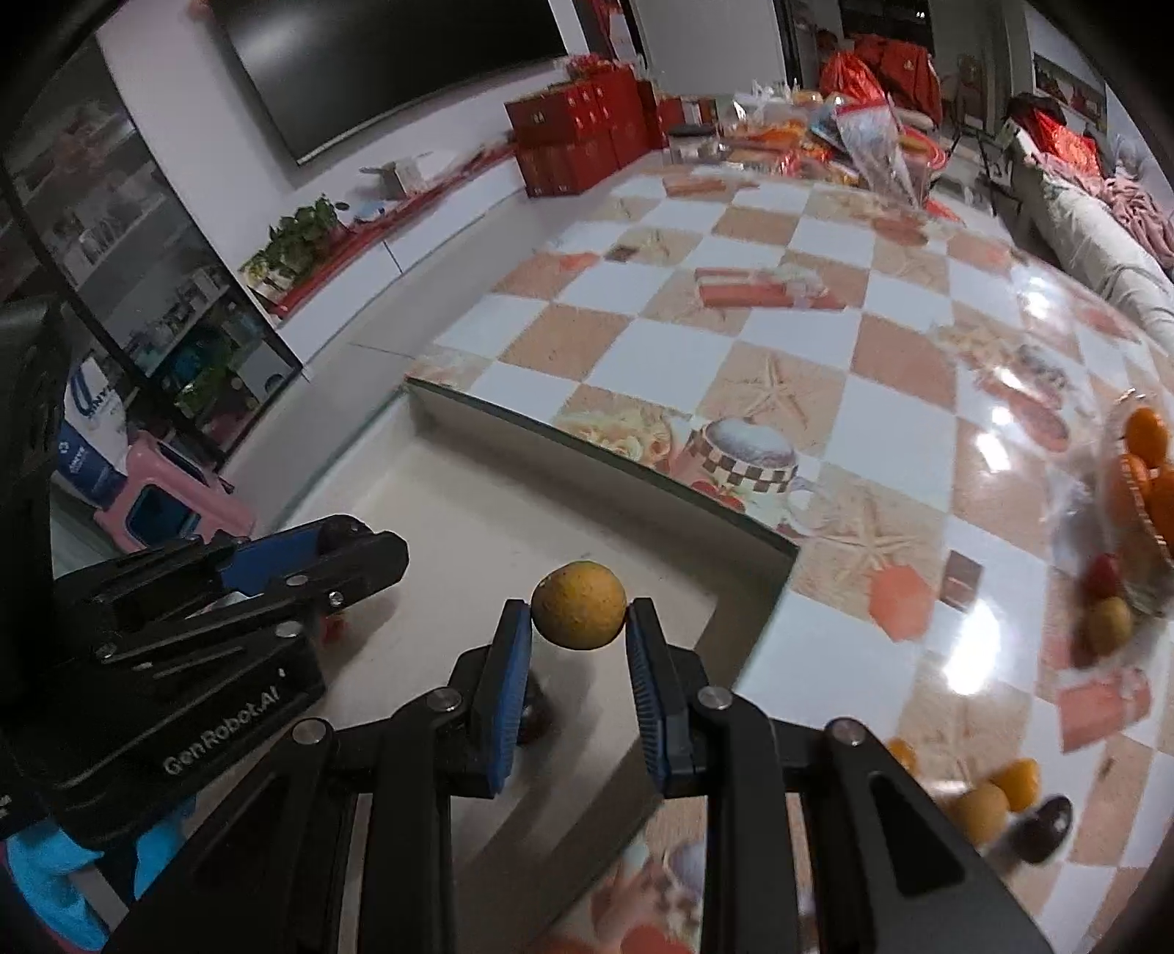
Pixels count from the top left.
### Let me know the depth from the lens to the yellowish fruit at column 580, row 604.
4.5 inches

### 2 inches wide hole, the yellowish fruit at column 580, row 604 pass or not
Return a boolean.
true

